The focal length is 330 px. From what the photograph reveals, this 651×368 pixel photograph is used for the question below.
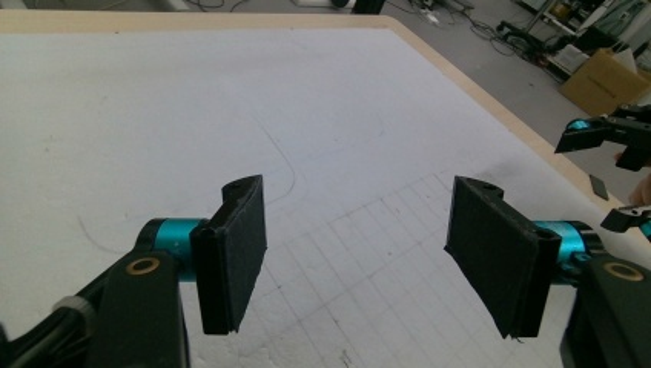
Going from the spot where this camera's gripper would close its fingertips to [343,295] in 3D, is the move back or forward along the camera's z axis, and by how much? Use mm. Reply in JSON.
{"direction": "forward", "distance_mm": 101}

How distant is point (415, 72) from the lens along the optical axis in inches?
18.33

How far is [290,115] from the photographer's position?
31.4cm

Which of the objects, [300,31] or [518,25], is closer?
[300,31]

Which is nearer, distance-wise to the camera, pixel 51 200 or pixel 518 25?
pixel 51 200

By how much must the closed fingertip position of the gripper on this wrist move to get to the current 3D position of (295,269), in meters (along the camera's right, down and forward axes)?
(-0.029, 0.048, 0.102)

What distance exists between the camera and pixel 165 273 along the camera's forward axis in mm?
63

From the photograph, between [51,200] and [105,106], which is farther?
[105,106]

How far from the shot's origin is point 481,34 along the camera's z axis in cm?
291.7

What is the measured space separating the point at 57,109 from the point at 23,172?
0.059 m

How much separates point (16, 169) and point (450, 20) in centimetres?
326.3

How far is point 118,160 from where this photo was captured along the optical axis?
0.223 meters

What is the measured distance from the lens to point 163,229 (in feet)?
0.260

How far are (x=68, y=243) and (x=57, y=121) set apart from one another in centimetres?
9.8

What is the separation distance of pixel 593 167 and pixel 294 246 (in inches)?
91.61

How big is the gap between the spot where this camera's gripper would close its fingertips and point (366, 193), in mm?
169

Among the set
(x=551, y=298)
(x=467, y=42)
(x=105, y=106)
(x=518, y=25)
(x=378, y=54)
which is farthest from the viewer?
(x=518, y=25)

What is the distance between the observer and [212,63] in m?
0.324

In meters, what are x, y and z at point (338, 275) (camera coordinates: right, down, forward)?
(0.009, 0.061, 0.223)

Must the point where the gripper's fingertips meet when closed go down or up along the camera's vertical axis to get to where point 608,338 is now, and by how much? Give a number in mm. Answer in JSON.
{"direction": "down", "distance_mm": 17}

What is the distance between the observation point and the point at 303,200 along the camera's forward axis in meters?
0.254

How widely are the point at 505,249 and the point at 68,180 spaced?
237 millimetres

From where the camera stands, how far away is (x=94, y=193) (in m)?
0.203

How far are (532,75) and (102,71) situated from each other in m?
3.103

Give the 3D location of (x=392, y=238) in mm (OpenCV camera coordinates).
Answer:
(52, 42, 259)

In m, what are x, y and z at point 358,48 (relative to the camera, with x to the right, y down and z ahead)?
(0.045, -0.186, 0.456)

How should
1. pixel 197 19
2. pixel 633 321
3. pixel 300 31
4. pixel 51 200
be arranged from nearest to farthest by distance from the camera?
pixel 633 321
pixel 51 200
pixel 197 19
pixel 300 31
